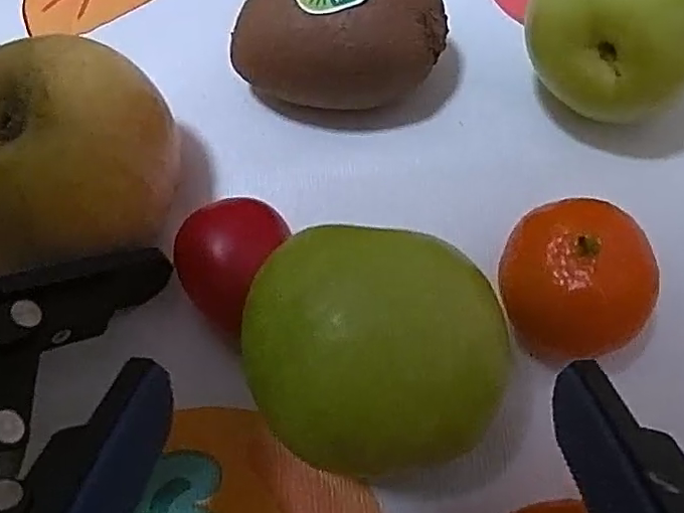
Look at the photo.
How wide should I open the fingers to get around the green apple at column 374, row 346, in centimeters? 5 centimeters
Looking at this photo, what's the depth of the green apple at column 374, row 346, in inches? 4 inches
